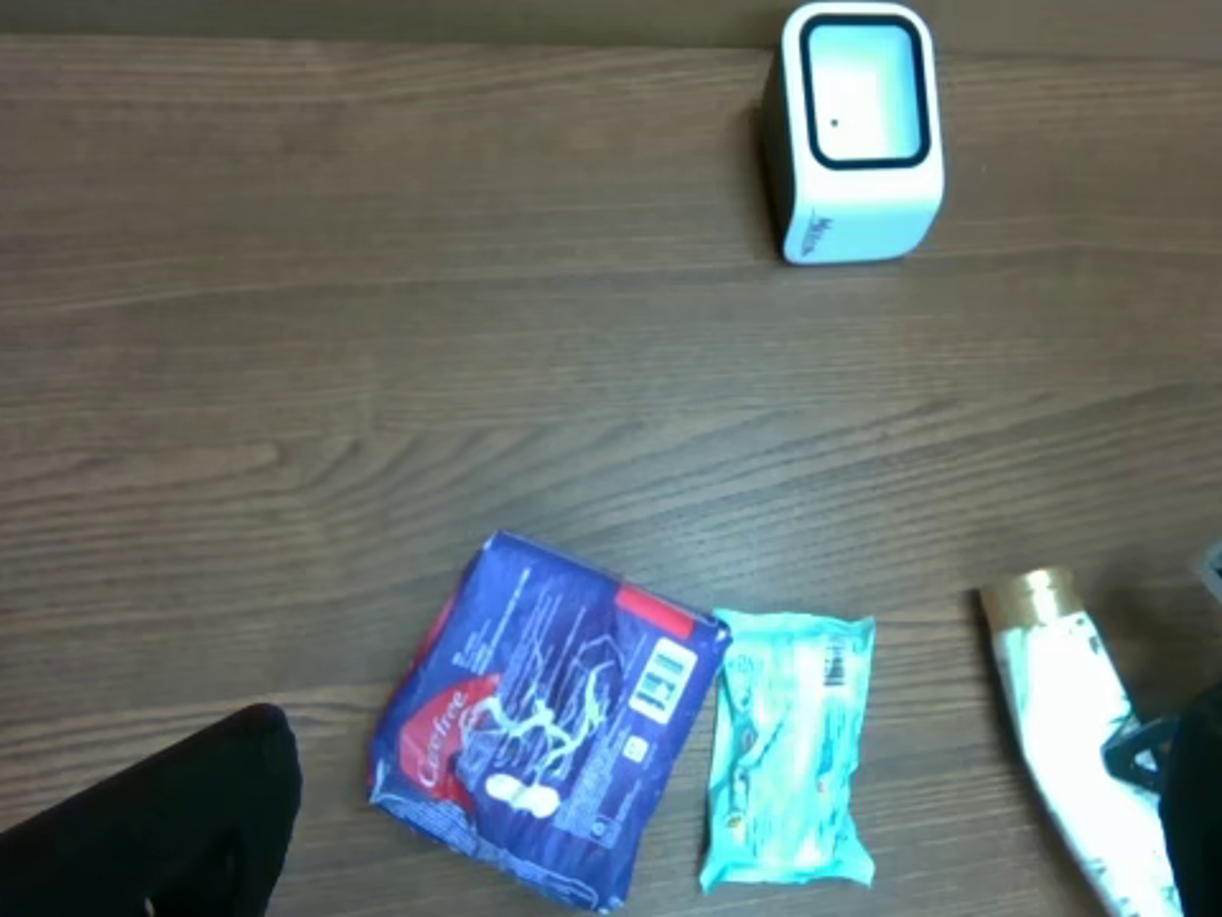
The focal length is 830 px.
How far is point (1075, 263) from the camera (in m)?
0.540
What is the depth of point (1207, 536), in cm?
49.7
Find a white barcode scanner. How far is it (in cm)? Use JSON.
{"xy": [851, 92], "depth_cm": 44.9}
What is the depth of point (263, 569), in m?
0.397
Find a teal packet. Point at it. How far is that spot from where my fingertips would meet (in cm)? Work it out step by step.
Where the fingertips would meet: pixel (709, 754), depth ≈ 9.5 cm
Teal packet: pixel (795, 678), depth ≈ 40.0 cm
Ahead = object depth - fingertip depth = 40.0 - 9.5 = 30.5 cm
Right of the fingertips ≈ 3.9 cm
Down from the fingertips ≈ 7.1 cm
Total distance = √(ahead² + right² + down²) = √(30.5² + 3.9² + 7.1²) = 31.6 cm
